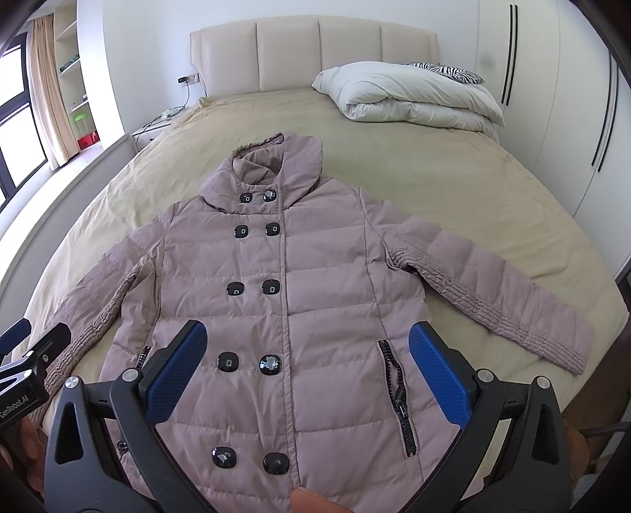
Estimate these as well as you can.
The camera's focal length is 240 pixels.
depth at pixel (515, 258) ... 13.1 inches.
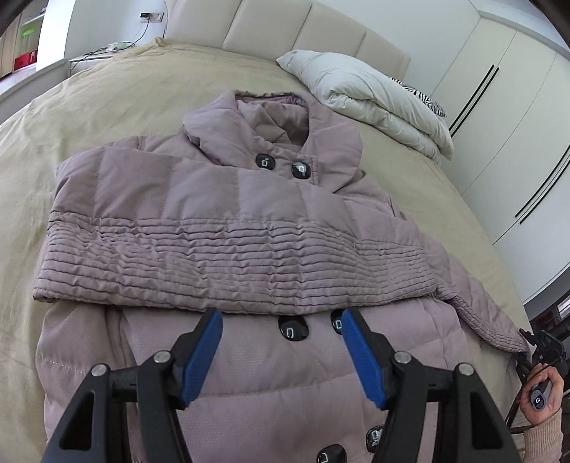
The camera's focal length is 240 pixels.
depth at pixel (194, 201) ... 7.3 inches.
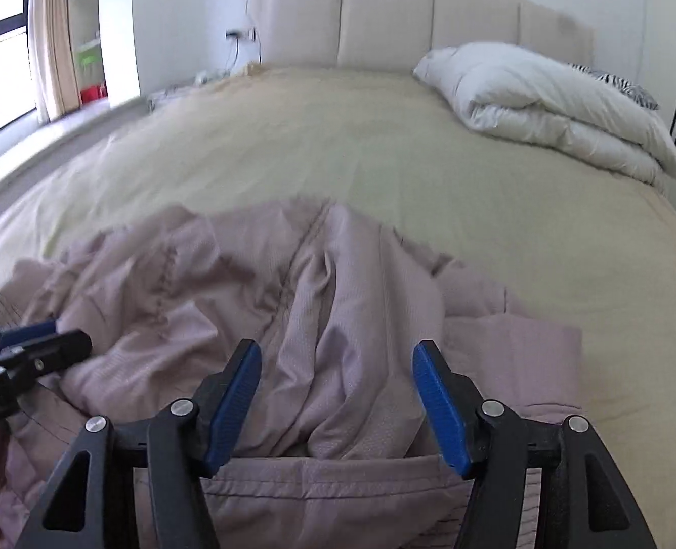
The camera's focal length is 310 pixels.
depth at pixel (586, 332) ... 9.2 inches.
